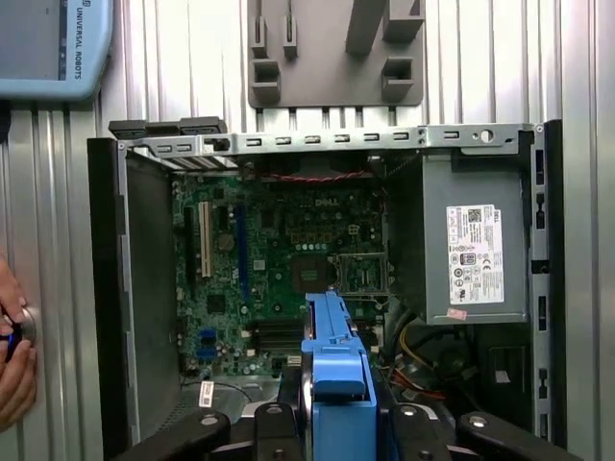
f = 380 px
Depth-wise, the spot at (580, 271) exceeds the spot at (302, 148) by 6.7 in.
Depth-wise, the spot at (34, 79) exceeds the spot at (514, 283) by 5.2 in.
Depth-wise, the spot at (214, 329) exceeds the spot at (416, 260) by 4.7 in.
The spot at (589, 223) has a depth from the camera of 17.8 in.
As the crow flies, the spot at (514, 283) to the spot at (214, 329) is 12.5 in.
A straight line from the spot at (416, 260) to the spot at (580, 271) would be 10.7 in long.
